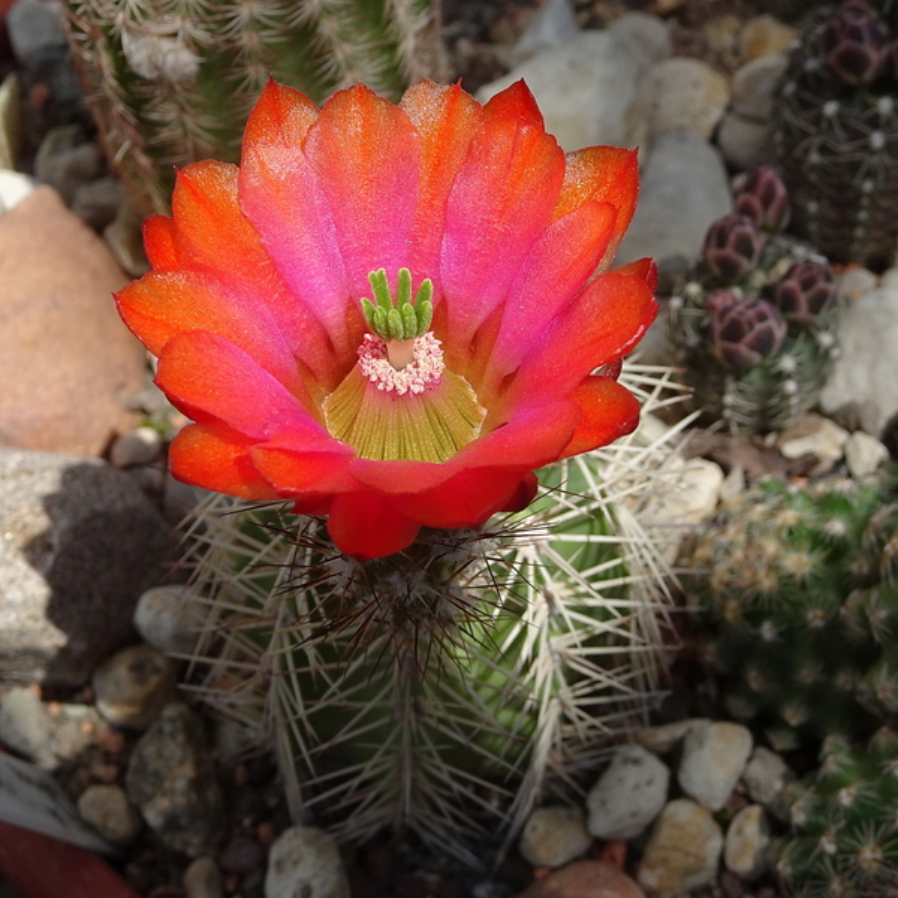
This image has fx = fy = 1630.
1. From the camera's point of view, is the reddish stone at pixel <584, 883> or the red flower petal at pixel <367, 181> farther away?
The reddish stone is deeper.
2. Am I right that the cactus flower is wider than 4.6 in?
No.
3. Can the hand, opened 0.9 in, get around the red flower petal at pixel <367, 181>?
Yes.
